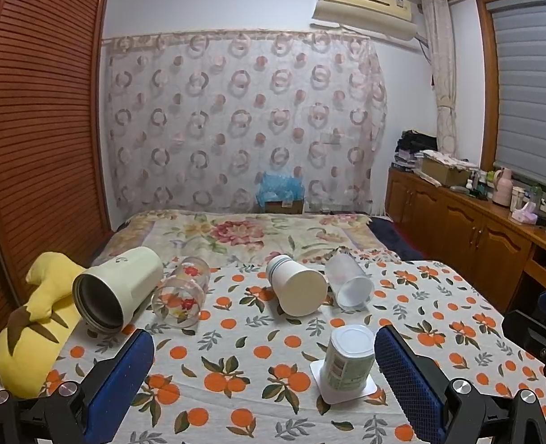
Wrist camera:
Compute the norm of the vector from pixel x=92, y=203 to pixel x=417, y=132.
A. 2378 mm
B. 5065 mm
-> A
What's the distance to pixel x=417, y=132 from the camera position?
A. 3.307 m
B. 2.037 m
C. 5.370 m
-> B
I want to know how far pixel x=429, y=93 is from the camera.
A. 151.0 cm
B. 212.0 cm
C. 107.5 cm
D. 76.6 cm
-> B
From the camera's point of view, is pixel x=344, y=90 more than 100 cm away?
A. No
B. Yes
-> B
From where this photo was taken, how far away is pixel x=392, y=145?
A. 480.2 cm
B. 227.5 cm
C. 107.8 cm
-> B
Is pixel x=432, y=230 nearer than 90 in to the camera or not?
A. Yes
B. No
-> A
